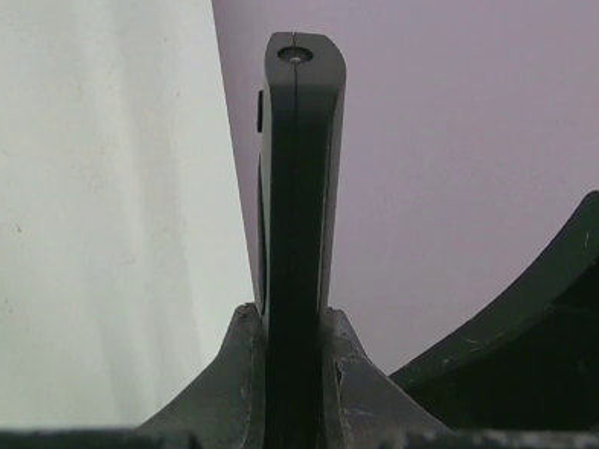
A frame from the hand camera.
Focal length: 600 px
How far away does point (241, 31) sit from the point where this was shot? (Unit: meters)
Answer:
0.730 m
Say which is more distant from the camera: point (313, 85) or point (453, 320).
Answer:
Point (453, 320)
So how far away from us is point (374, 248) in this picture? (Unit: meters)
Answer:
0.743 m
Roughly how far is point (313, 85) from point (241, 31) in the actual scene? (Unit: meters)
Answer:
0.679 m
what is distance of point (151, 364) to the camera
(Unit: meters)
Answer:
0.456 m
